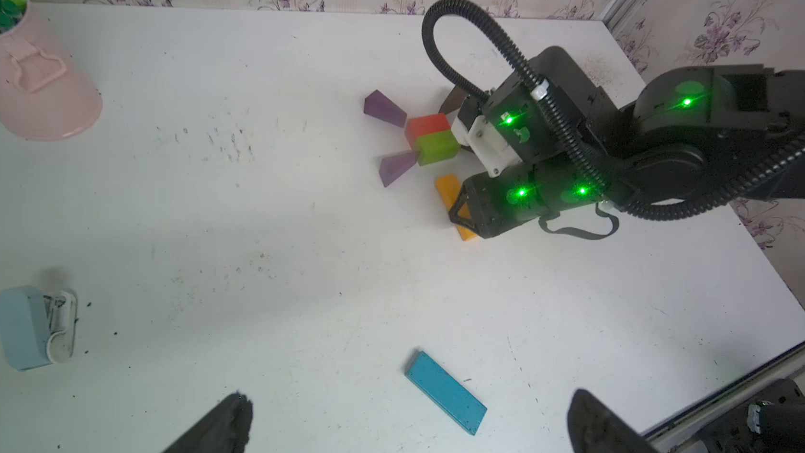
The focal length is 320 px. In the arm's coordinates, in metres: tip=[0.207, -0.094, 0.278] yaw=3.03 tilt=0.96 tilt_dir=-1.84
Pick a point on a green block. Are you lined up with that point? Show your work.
Green block: pixel (436, 146)
Going straight down, the gripper lands at: (351, 404)
Error right in the picture ≈ 0.091 m
Error up in the picture ≈ 0.301 m
Picture right, in the arm's axes = (cos(yaw), sin(yaw)) = (cos(3.03), sin(3.03)) = (-0.994, 0.111)
Picture up, in the arm's axes = (-sin(yaw), cos(yaw)) = (-0.111, -0.994)
Move = error right · picture right + error up · picture up = 0.091 · (-0.994, 0.111) + 0.301 · (-0.111, -0.994) = (-0.124, -0.289) m
Target = tip + move = (0.207, -0.094) + (-0.124, -0.289) = (0.083, -0.383) m
Length of the move = √((-0.124)² + (-0.289)²) = 0.314 m
Lined up (within 0.02 m)? 0.314 ≥ 0.02, so no
